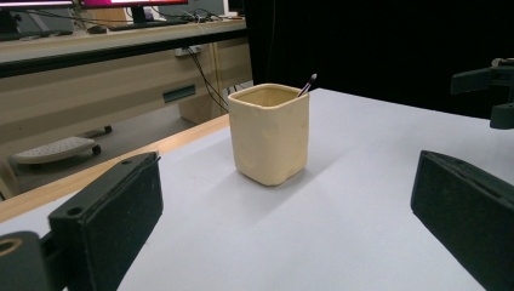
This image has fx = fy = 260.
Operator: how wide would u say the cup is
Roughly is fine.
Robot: Roughly 98 millimeters.
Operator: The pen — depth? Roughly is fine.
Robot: Roughly 319 millimeters.
